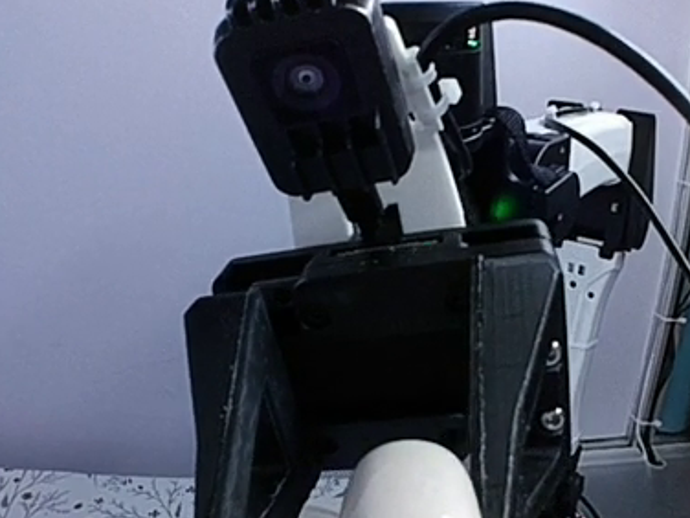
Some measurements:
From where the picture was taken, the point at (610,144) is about 43 cm away.
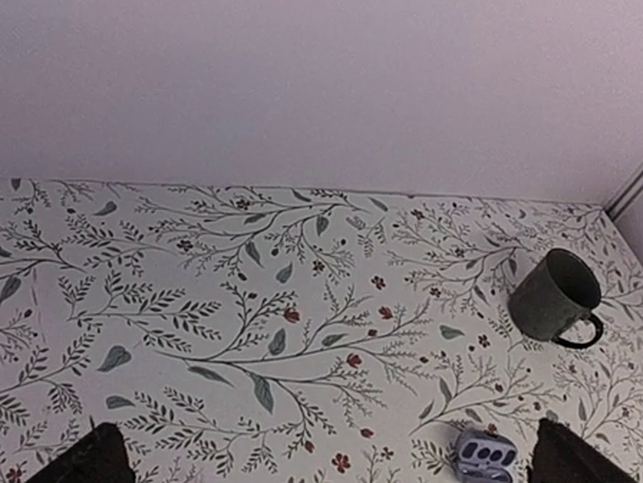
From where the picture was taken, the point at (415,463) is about 41 cm away.
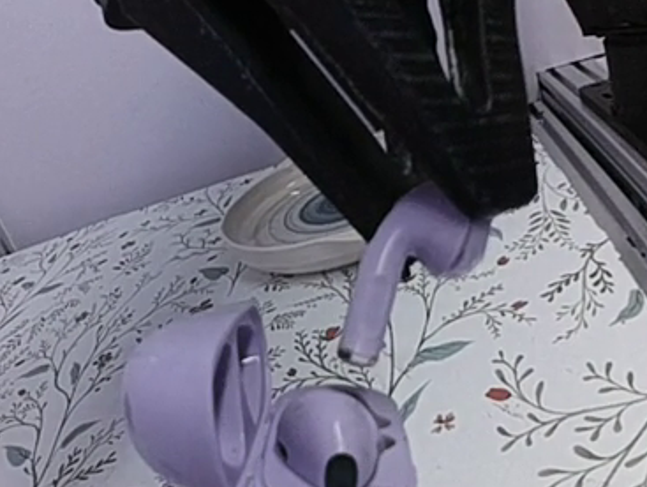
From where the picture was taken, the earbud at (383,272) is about 9 cm away.
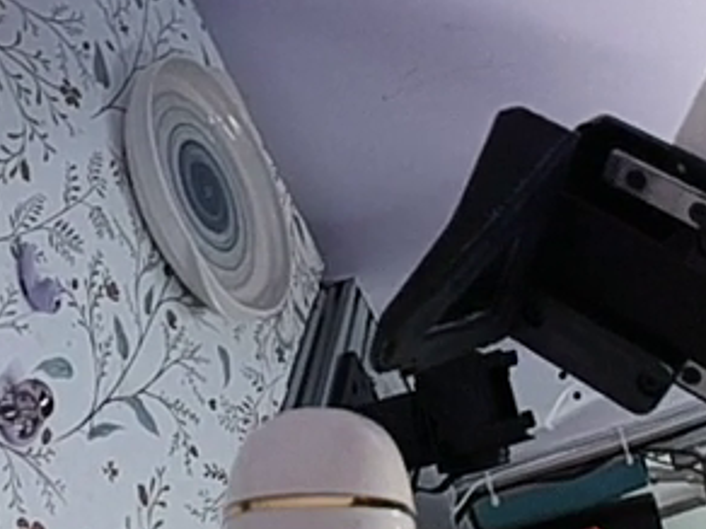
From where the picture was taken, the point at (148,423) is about 41 cm away.
